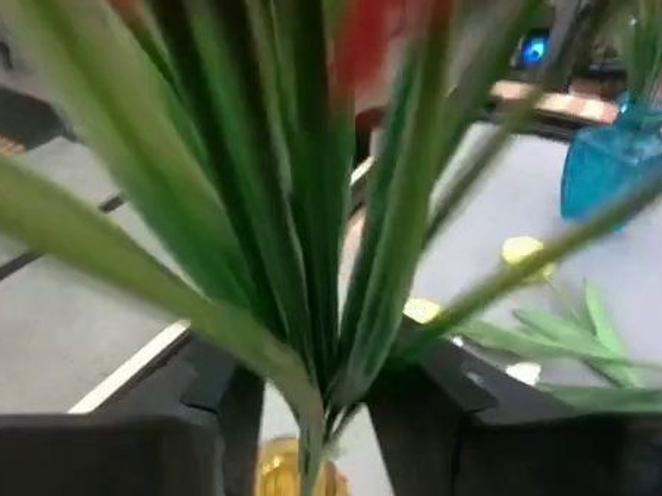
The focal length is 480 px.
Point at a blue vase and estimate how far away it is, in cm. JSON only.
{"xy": [618, 151], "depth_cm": 41.9}
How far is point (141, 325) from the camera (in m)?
1.506
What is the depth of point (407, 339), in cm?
8.0
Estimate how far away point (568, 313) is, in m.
0.385
